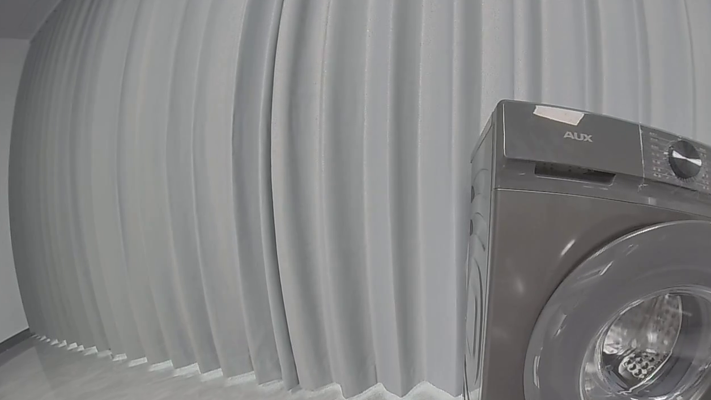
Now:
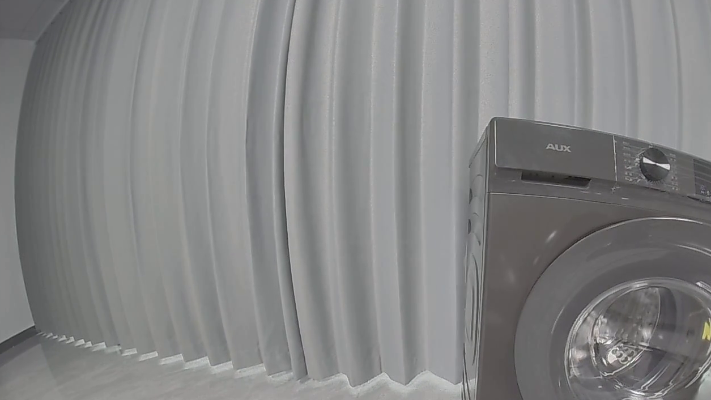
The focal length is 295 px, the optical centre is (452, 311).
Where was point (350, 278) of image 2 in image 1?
[343, 283]
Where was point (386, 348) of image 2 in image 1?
[381, 357]
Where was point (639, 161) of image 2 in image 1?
[668, 155]
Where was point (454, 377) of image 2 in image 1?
[453, 389]
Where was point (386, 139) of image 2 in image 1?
[381, 132]
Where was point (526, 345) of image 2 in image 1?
[537, 366]
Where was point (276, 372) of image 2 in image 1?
[266, 381]
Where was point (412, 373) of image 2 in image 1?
[409, 384]
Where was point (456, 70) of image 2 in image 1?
[456, 59]
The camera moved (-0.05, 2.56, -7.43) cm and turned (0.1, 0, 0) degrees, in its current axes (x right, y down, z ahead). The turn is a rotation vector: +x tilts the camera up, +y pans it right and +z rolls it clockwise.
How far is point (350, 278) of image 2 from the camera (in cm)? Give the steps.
In image 1: (343, 283)
Lens distortion: small
With the camera's turn undone = (343, 283) rotated by (-0.1, 0, 0) degrees = (343, 284)
Shift in x = 343 - 350 = -7 px, too small to triangulate
Estimated depth ~ 103.2 cm
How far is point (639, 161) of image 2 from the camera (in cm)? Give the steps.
In image 1: (668, 155)
Lens distortion: too large to triangulate
Estimated depth ~ 43.3 cm
